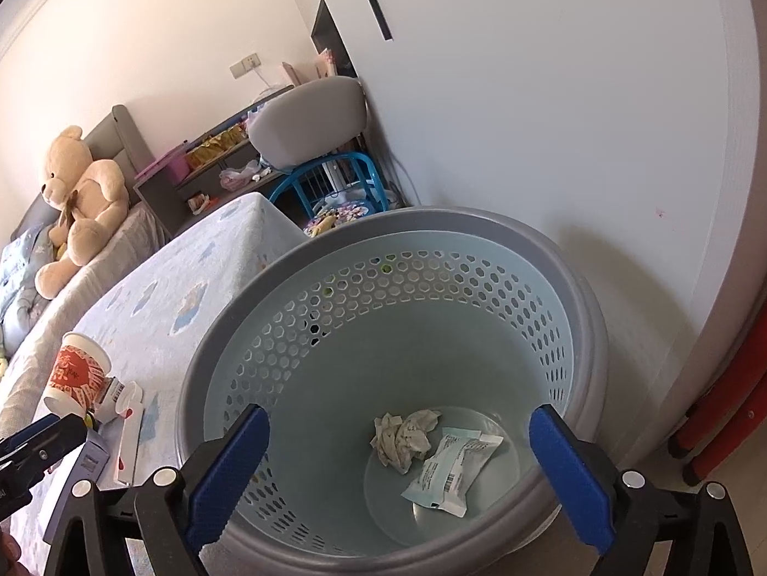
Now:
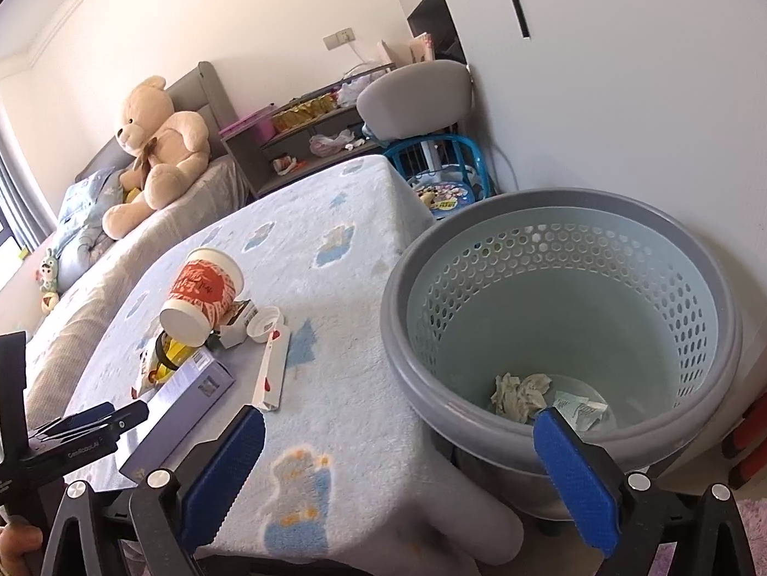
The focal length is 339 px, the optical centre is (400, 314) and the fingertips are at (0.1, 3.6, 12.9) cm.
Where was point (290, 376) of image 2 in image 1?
[140, 453]
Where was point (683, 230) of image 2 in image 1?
[531, 238]
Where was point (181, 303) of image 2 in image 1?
[54, 391]
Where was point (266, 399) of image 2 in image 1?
[121, 477]
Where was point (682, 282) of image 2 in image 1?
[532, 295]
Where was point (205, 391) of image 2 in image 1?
[87, 468]
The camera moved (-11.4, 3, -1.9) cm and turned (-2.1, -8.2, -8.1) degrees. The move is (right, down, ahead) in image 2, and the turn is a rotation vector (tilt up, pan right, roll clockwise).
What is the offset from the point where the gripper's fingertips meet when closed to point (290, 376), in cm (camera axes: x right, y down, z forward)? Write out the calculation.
In image 1: (140, 453)
Lens distortion: too large to triangulate
Depth by eye ≈ 26.1 cm
Right of the camera ≈ -8.9 cm
Down from the camera ≈ 5.0 cm
Offset = (right, down, depth) - fingertips = (-8.9, 5.0, 26.1) - (0.1, 3.6, 12.9) = (-9.0, 1.4, 13.2) cm
Between the fingers? no
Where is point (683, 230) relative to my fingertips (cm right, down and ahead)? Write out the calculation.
In image 1: (531, 238)
Lens distortion: too large to triangulate
Depth by eye ≈ 19.5 cm
Right of the camera ≈ 23.0 cm
Down from the camera ≈ -6.8 cm
Offset = (right, down, depth) - fingertips = (23.0, -6.8, 19.5) - (0.1, 3.6, 12.9) = (22.9, -10.4, 6.6) cm
Between the fingers? no
